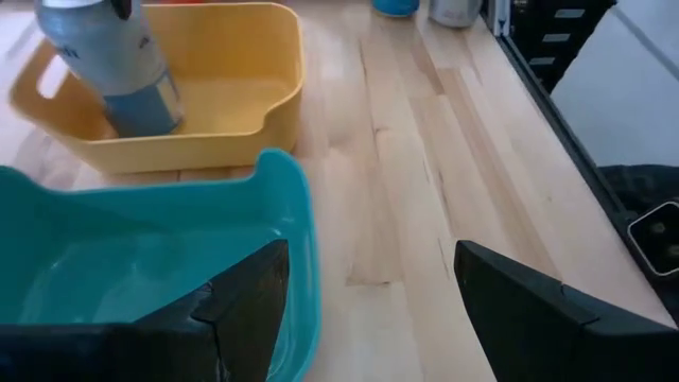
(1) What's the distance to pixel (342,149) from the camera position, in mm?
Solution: Approximately 321 mm.
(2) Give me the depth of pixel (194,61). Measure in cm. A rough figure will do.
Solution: Approximately 34 cm.
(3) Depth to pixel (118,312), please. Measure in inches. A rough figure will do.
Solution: The camera is 9 in from pixel (118,312).
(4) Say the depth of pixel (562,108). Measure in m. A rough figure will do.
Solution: Depth: 1.64 m.
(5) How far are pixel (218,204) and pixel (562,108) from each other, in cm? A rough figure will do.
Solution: About 186 cm.
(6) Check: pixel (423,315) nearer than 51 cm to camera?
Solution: Yes
